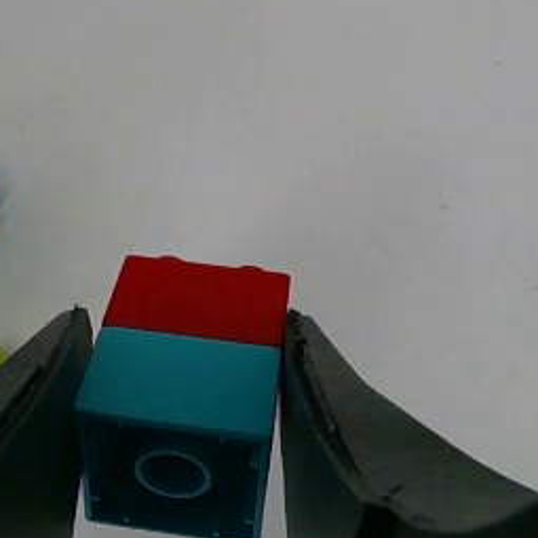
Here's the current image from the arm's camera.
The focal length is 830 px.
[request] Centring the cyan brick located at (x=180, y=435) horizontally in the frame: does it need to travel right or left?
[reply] Right.
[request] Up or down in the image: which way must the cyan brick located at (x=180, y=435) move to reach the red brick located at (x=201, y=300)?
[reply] Up.
